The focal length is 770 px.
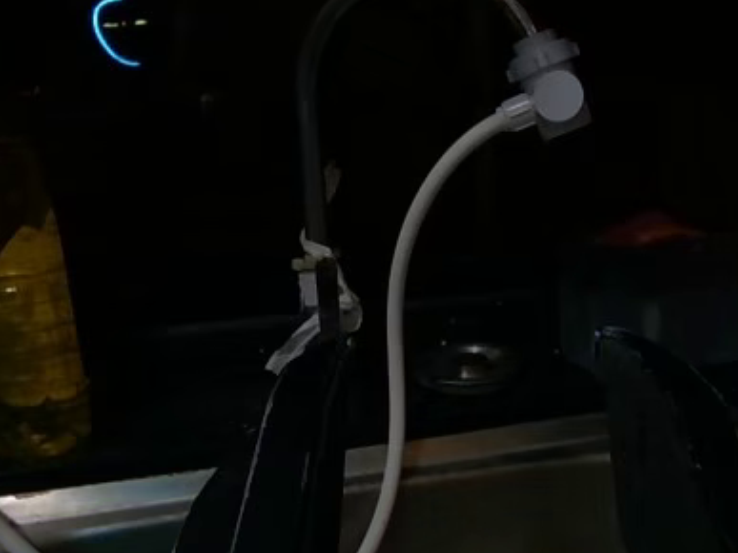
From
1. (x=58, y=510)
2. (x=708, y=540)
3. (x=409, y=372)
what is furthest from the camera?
(x=409, y=372)

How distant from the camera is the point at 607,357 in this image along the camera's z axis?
4.07 inches

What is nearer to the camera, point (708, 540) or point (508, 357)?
point (708, 540)

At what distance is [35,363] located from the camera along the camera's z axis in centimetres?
50.9

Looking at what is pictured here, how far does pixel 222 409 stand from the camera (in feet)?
1.806

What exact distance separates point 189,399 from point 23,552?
147 mm

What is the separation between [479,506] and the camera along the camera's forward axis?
50.9 centimetres

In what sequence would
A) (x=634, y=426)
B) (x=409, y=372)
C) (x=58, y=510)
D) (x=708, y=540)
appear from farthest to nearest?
1. (x=409, y=372)
2. (x=58, y=510)
3. (x=634, y=426)
4. (x=708, y=540)

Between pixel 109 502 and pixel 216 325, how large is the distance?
14.7 cm

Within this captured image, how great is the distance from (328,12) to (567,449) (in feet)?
1.061

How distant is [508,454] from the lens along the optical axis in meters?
0.514

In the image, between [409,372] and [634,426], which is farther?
[409,372]

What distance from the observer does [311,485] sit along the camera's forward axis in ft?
0.246

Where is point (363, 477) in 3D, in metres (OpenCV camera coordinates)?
(-0.004, 0.129, 0.505)

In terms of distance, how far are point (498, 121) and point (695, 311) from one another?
0.232m

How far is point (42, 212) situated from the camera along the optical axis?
48.7cm

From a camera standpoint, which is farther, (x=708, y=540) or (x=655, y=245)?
(x=655, y=245)

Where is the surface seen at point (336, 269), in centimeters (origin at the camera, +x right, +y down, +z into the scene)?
(-2.1, -0.5, 49.3)

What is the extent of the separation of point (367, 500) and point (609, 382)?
42.0 centimetres

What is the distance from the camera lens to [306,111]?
490 millimetres

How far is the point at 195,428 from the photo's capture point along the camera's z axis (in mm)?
532

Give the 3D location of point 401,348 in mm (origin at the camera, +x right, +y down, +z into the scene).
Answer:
(21, 45, 493)

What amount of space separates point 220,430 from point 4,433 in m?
0.137
